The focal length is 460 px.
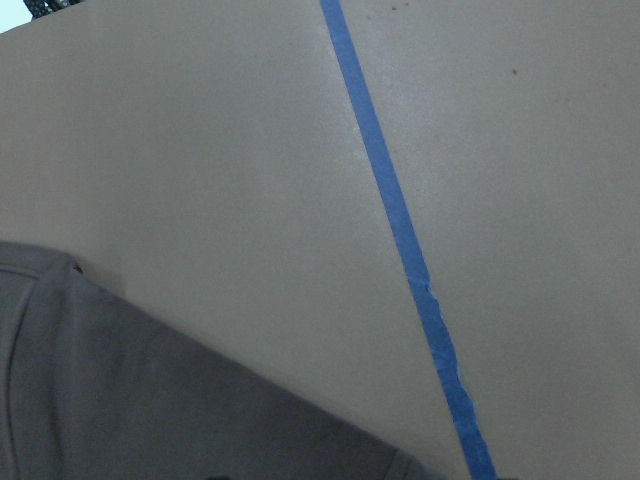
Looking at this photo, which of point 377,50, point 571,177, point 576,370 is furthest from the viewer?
point 377,50

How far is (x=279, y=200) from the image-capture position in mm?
233

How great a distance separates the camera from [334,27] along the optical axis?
0.834ft

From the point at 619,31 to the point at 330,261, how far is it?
184 mm

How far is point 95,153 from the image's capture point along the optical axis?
0.256 metres

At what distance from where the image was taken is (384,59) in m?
0.244

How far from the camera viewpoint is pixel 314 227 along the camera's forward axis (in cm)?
22.6

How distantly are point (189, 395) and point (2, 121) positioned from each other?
0.198 m

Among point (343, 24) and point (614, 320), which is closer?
point (614, 320)

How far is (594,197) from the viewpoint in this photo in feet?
0.688

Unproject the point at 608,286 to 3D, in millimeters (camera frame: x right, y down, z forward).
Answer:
(124, 21, 199)

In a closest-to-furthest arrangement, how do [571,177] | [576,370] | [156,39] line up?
[576,370], [571,177], [156,39]

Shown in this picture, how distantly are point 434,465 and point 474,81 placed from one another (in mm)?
181

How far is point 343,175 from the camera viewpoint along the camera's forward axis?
0.758 feet

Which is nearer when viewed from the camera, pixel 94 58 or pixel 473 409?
pixel 473 409

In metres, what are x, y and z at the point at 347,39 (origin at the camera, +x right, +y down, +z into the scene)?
(0.014, -0.108, 0.251)

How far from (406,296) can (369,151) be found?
75mm

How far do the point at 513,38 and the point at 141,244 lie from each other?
0.218m

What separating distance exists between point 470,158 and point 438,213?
1.25 inches

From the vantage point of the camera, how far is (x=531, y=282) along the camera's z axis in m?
0.204

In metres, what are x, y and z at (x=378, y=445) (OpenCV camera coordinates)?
(0.024, 0.088, 0.197)

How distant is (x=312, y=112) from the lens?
24.3 cm

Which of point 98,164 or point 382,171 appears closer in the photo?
point 382,171
